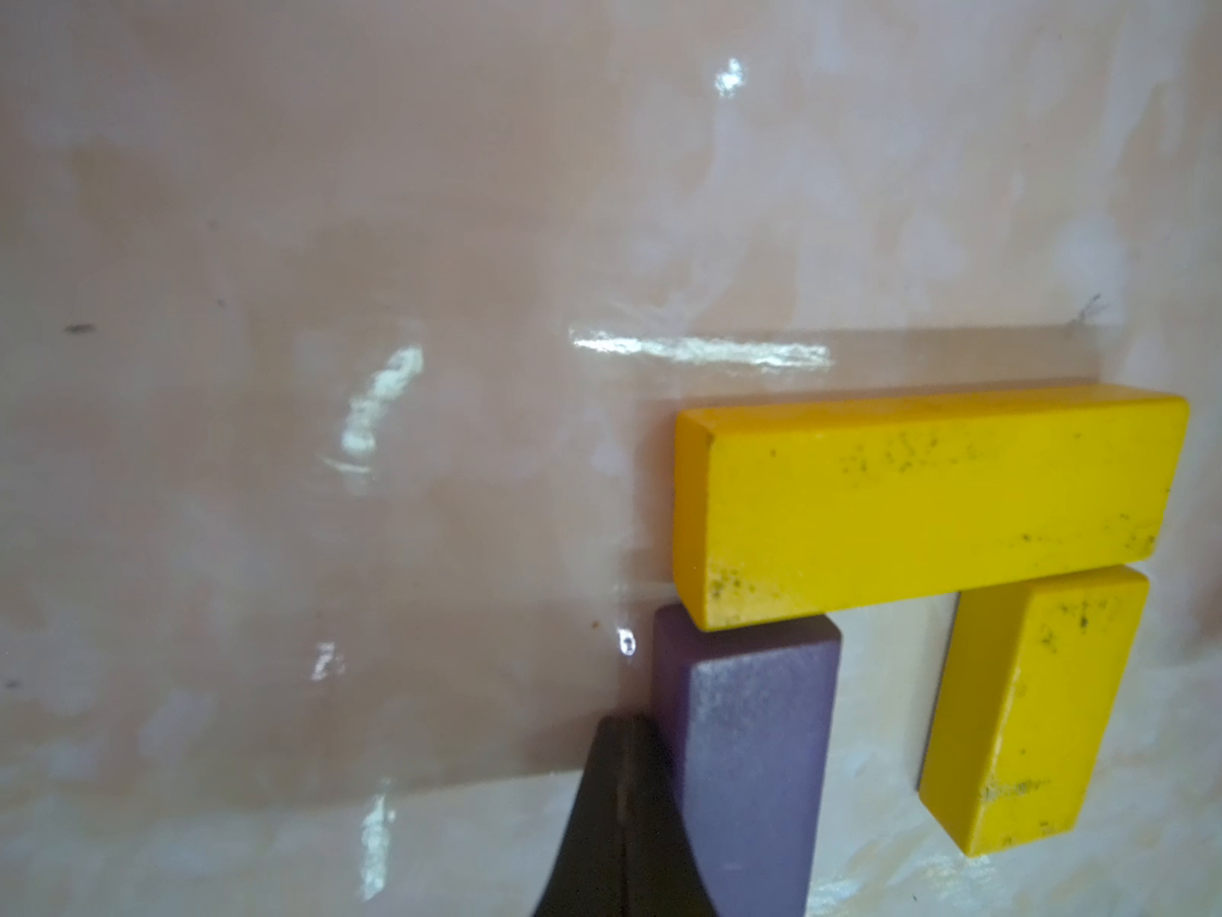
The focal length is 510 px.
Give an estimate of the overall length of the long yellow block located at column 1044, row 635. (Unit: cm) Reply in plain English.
Measured end to end, the long yellow block located at column 1044, row 635 is approximately 5.9 cm.
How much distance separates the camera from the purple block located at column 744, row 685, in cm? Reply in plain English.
The z-distance from the camera to the purple block located at column 744, row 685 is 8.0 cm.
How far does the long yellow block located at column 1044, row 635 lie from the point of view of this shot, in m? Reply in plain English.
The long yellow block located at column 1044, row 635 has a depth from the camera of 0.095 m.
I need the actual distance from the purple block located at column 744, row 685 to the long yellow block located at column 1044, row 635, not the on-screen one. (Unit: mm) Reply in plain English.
The purple block located at column 744, row 685 and the long yellow block located at column 1044, row 635 are 61 mm apart.
